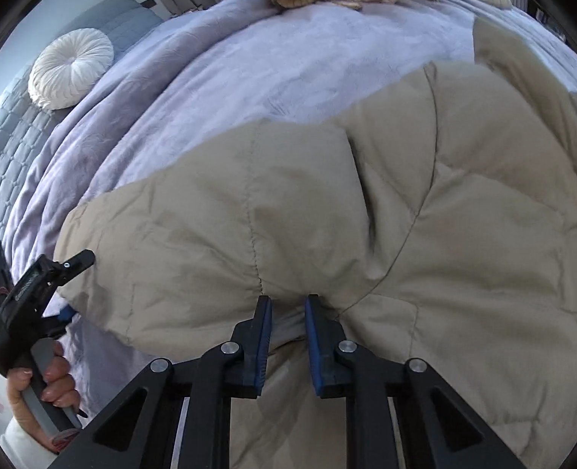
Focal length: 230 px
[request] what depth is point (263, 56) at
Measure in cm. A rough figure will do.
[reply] 27 cm.
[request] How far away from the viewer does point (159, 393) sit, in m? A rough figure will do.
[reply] 0.05 m.
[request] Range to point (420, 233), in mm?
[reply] 105 mm.
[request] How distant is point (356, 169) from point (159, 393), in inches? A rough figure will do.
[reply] 5 in.
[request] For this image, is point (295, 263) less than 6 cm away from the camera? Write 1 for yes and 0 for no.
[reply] 0
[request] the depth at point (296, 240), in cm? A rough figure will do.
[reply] 12 cm.
